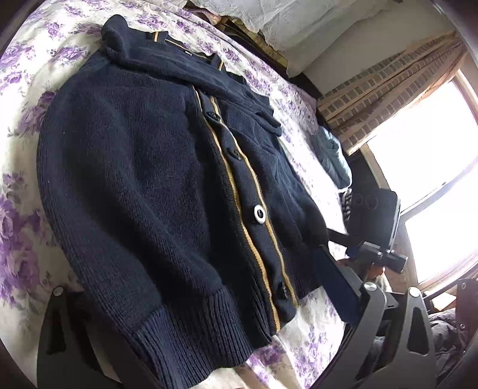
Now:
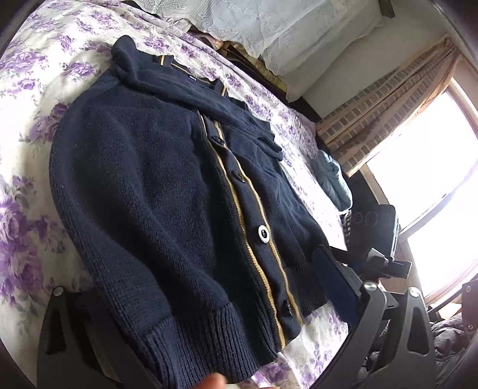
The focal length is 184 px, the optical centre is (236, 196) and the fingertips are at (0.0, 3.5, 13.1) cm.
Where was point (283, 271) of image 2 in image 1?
[279, 252]
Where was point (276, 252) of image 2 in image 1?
[273, 232]
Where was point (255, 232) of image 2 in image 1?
[250, 213]
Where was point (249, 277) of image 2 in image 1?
[243, 259]
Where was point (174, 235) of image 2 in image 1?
[167, 217]
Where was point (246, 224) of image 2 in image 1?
[241, 204]
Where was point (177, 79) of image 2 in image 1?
[171, 55]
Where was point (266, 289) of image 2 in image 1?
[261, 272]
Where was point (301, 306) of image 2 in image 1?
[297, 288]
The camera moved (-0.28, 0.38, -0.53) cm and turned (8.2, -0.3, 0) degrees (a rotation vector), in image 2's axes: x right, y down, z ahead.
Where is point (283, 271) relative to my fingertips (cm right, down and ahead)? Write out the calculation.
Same point in image 1: (279, 252)
Lens distortion: too large to triangulate
Depth ≈ 14.2 cm
Right of the camera ≈ 3.9 cm
Down from the camera ≈ 6.4 cm
From the fingertips = (right, down, depth) - fingertips = (3.9, 6.4, 14.2) - (0.0, 3.5, 13.1) = (3.9, 2.9, 1.1) cm
Would closing now pinch that exact spot? no
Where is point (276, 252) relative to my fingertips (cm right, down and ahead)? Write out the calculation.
Same point in image 1: (273, 232)
Lens distortion: small
With the camera's turn undone = (273, 232) rotated by (-8.2, 0.3, 0) degrees = (275, 260)
Disparity in y = 260 - 252 = 8 px, too small to triangulate
Depth ≈ 14.9 cm
Right of the camera ≈ 3.4 cm
Down from the camera ≈ 4.8 cm
From the fingertips = (right, down, depth) - fingertips = (3.4, 4.8, 14.9) - (0.0, 3.5, 13.1) = (3.4, 1.3, 1.8) cm
Would closing now pinch that exact spot? maybe
